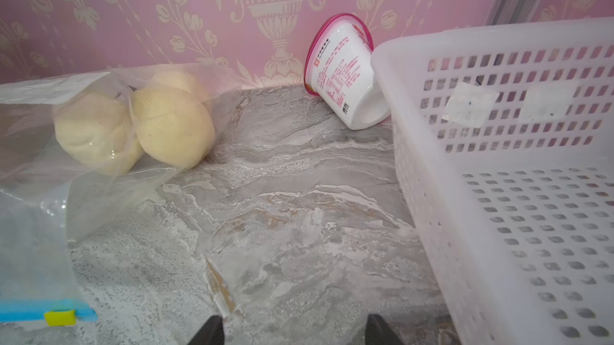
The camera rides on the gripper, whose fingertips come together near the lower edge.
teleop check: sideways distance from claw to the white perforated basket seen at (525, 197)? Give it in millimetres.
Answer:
195 millimetres right
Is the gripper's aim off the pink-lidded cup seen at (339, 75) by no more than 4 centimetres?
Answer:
No
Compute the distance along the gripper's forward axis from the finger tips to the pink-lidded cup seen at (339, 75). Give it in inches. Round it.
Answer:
10 inches
